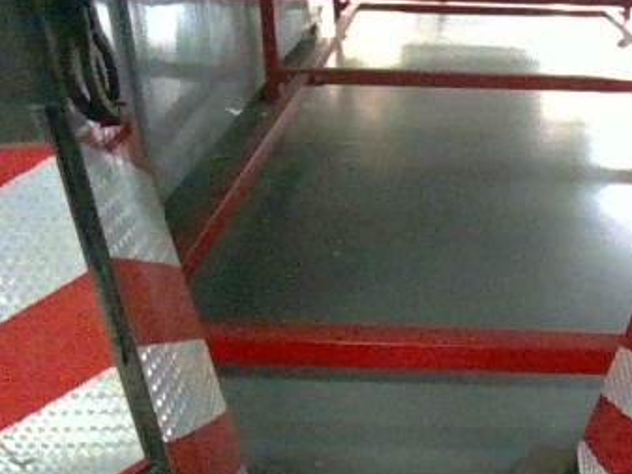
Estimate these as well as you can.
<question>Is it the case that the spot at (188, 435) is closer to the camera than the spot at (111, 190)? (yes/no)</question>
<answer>No.</answer>
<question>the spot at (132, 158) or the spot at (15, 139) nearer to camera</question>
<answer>spot at (15, 139)</answer>
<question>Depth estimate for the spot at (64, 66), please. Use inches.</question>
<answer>16.7</answer>
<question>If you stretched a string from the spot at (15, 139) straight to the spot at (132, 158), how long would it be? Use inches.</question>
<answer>3.8</answer>
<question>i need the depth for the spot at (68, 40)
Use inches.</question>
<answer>17.0</answer>
